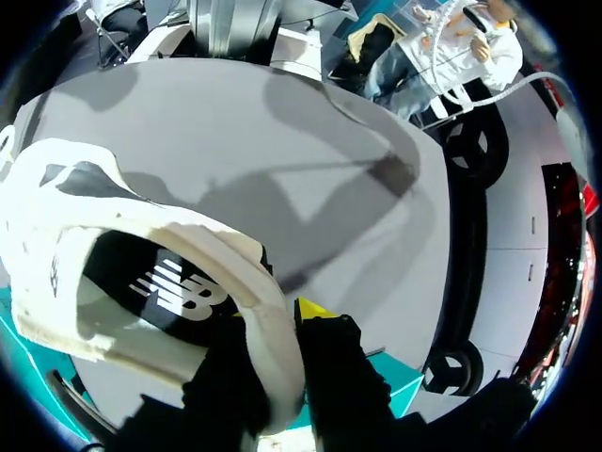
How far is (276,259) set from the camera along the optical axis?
1.029 feet

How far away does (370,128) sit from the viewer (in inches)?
15.80

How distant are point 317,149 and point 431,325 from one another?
2.029 feet

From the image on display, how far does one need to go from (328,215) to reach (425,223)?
310mm

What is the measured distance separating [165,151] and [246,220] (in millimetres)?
184

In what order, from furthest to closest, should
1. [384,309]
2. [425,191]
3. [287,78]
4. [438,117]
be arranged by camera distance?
[438,117] > [425,191] > [384,309] > [287,78]

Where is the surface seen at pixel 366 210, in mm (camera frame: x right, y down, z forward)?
(147, -28, 378)

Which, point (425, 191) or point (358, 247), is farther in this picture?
point (425, 191)

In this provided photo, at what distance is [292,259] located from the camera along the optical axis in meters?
0.32

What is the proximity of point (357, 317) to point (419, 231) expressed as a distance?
272 millimetres

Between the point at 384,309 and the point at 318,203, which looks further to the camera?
the point at 384,309

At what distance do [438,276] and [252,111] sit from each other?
0.65 m

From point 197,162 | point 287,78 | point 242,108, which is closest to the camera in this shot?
point 197,162

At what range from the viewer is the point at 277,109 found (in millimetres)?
330

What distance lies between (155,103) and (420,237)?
2.193 feet

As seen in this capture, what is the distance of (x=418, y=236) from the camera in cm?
43.4

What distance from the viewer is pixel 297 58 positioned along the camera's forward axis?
0.60m

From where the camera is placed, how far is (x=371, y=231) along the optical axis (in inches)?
14.94

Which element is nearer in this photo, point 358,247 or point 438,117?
point 358,247

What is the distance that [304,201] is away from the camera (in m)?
0.34

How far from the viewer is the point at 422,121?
1.57 meters

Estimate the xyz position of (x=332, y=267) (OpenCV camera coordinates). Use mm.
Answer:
(71, 78, 346)

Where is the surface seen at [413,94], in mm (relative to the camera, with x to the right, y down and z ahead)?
(610, -656, 708)
